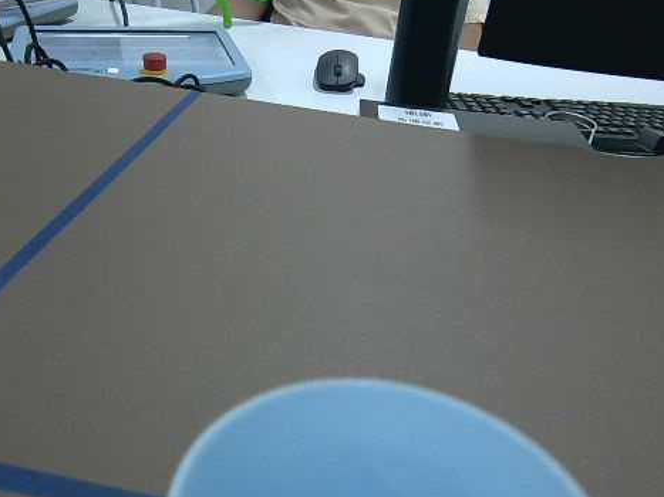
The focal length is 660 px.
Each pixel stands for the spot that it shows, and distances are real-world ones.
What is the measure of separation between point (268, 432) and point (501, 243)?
0.279 m

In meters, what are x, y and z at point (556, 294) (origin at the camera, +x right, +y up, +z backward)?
(0.122, -0.025, -0.362)

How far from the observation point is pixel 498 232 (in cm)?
41.6

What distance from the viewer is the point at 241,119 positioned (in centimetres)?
52.8

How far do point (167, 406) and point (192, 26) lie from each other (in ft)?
3.132

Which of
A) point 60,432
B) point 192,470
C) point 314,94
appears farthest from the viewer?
point 314,94

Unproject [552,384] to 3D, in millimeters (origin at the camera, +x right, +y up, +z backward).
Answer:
(99, -61, -298)

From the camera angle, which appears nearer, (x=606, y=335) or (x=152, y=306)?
(x=152, y=306)

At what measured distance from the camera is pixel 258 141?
19.53 inches

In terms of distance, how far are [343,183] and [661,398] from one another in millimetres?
234

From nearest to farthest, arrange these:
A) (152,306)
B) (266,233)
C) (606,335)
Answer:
1. (152,306)
2. (606,335)
3. (266,233)

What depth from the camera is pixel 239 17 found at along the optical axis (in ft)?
4.279

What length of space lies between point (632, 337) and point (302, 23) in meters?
1.173

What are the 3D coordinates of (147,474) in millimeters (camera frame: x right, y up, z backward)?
(-66, -81, -229)

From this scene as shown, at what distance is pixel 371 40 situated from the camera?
3.862 ft

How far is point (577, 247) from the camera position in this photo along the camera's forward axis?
41.0cm

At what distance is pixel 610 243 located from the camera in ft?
1.379

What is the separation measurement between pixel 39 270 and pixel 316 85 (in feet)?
2.189

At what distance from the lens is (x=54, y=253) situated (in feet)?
1.114

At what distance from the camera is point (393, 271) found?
14.26 inches

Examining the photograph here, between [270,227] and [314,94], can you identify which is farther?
[314,94]

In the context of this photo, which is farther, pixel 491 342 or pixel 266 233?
pixel 266 233

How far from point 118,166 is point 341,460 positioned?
0.326 meters
